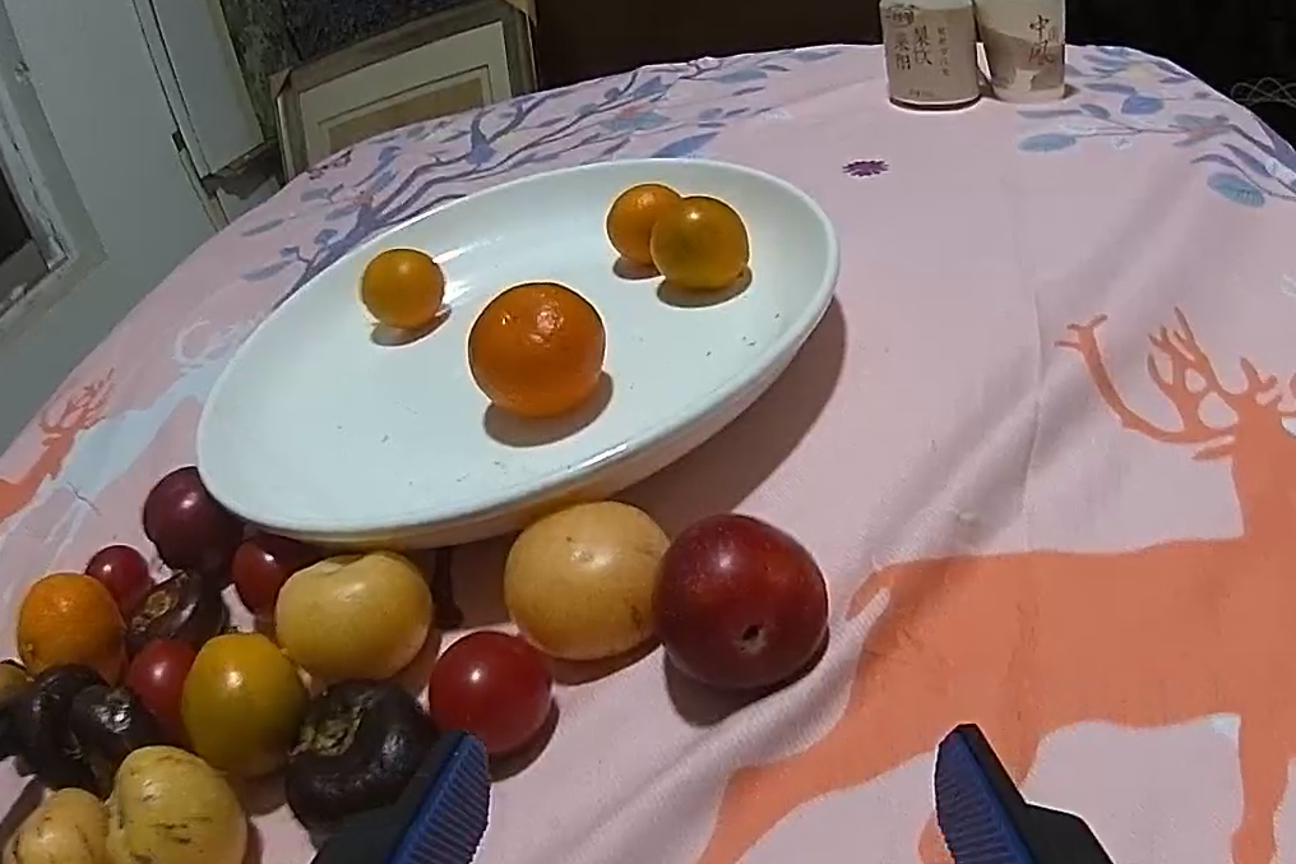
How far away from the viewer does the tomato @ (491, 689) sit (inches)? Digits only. 6.5
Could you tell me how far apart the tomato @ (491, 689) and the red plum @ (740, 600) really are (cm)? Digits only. 5.8
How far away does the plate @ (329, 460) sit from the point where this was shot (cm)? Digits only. 26.7
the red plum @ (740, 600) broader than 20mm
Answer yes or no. Yes.
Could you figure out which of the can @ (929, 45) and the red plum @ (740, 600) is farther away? can
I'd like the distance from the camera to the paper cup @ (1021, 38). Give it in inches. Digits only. 16.5
